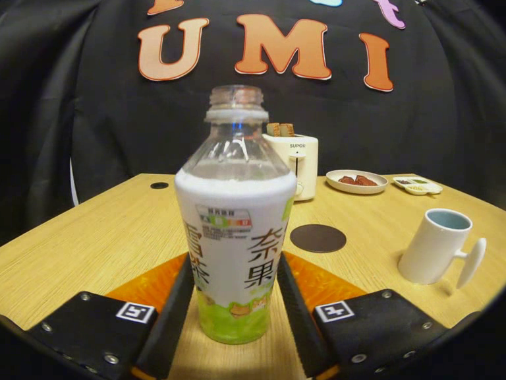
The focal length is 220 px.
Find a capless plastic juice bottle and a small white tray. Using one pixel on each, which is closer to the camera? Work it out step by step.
Capless plastic juice bottle: pixel (232, 231), depth ≈ 9.2 cm
Small white tray: pixel (418, 186), depth ≈ 47.9 cm
Depths: 9.2 < 47.9
Answer: capless plastic juice bottle
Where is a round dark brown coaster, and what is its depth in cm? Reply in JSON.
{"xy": [317, 238], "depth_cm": 29.3}
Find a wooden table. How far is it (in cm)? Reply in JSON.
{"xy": [93, 238], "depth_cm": 26.8}
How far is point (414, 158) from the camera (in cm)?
72.3
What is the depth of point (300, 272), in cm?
11.6
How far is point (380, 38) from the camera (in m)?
0.61
